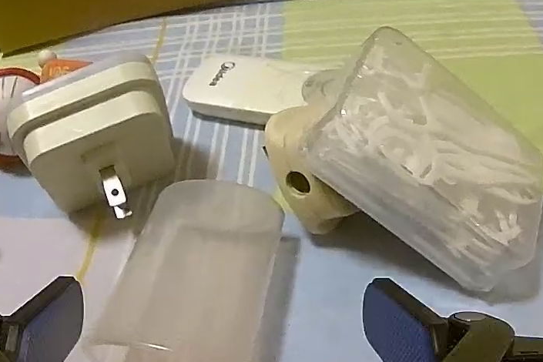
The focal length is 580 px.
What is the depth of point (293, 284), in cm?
20.9
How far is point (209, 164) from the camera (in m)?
0.264
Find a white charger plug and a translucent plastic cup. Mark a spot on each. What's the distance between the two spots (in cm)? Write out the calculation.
White charger plug: pixel (94, 132), depth ≈ 21.2 cm
Translucent plastic cup: pixel (175, 327), depth ≈ 19.4 cm
Gap across the image ≈ 7.5 cm
Depth gap = 21.2 − 19.4 = 1.8 cm
Total distance = √(gap across the image² + depth gap²) = √(7.5² + 1.8²) = 7.7 cm
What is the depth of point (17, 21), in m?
0.356
